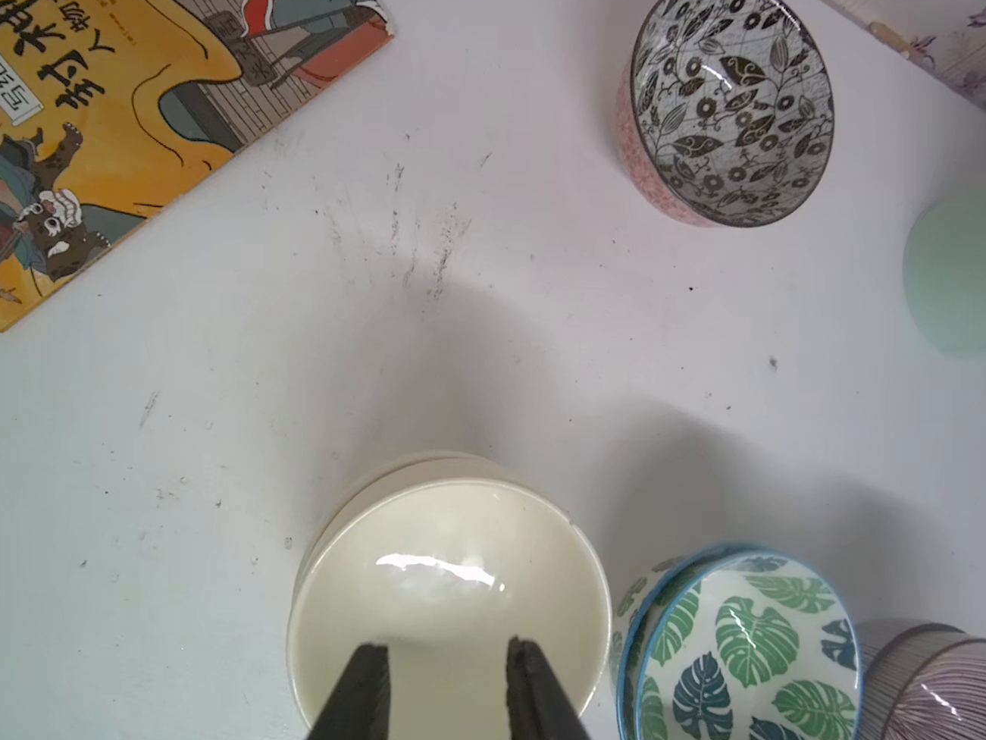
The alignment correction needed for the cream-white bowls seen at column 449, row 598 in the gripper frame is 0.1 cm left and 9.3 cm down.
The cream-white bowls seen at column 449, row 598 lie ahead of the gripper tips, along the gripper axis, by 9.6 cm.
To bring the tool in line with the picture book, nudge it left.
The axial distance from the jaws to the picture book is 18.6 cm.
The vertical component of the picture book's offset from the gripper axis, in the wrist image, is 8.5 cm up.
